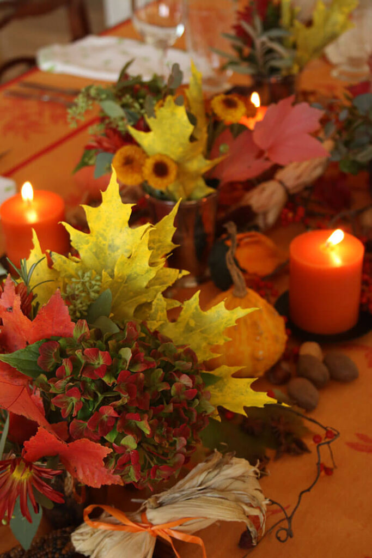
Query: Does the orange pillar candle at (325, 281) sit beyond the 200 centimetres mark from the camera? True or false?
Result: false
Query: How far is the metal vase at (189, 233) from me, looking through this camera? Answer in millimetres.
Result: Maybe 971 millimetres.
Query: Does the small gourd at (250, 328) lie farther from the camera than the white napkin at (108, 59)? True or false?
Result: false
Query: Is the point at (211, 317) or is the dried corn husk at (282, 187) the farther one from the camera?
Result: The more distant is the dried corn husk at (282, 187).
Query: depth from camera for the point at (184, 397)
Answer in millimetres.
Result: 682 millimetres, roughly.
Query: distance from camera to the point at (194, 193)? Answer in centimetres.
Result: I'd say 94.6 centimetres.
